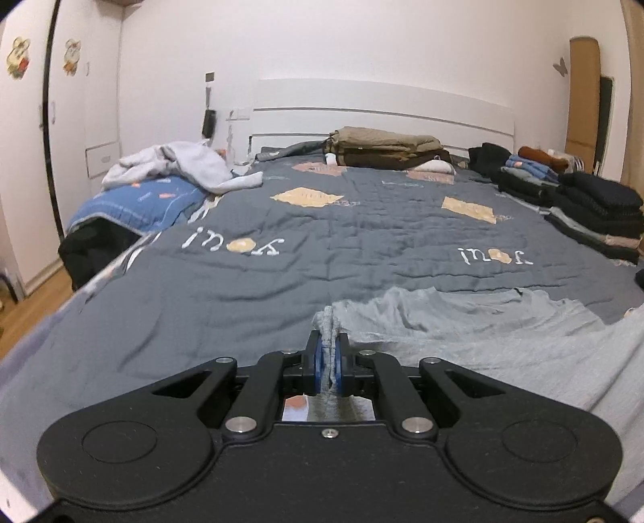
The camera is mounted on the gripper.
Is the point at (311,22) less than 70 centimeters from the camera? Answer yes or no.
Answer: no
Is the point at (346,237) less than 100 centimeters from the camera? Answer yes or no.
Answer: yes
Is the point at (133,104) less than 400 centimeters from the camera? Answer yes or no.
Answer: yes
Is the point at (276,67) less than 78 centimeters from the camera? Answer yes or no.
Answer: no
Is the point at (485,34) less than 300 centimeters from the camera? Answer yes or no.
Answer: yes
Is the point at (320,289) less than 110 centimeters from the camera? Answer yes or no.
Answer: yes
